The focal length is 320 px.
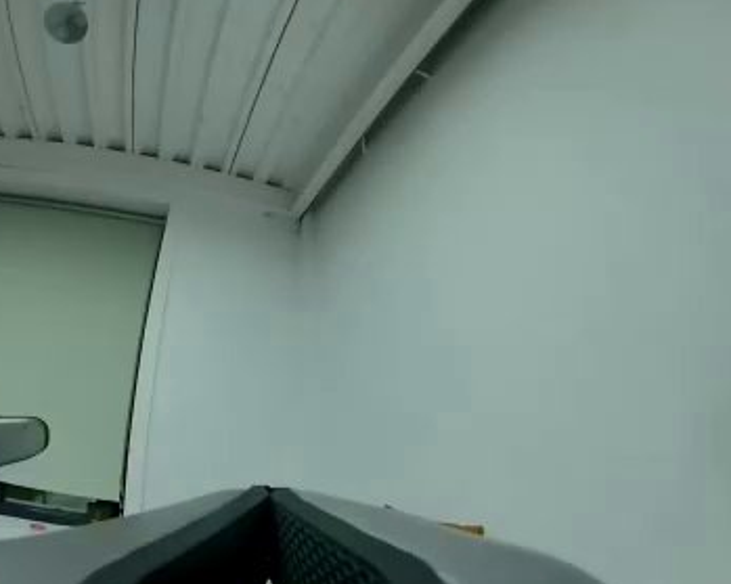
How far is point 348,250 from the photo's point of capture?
1.802 metres

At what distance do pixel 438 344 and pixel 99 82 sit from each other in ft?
6.984

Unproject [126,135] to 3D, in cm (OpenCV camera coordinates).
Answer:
(-139.4, -105.4, 153.4)

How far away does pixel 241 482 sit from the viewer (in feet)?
4.723

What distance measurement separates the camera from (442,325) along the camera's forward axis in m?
1.165

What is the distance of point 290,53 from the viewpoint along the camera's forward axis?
4.555 ft

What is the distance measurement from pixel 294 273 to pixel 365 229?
65.6 cm

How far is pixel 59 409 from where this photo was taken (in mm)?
1118

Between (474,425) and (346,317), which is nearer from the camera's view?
(474,425)

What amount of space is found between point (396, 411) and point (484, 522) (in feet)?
1.728

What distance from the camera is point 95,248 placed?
1.542 m

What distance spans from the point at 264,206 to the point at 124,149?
1.036 m

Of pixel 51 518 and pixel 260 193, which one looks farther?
pixel 260 193

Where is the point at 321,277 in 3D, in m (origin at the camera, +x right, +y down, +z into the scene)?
(-0.270, -0.095, 1.987)

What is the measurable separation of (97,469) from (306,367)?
138.7 cm

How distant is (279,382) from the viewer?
5.833 ft

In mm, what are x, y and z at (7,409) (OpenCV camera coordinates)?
(-1912, 589, 931)

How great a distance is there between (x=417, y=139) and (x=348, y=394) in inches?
49.35

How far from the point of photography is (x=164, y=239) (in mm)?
1698

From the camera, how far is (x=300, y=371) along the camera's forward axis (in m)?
1.880
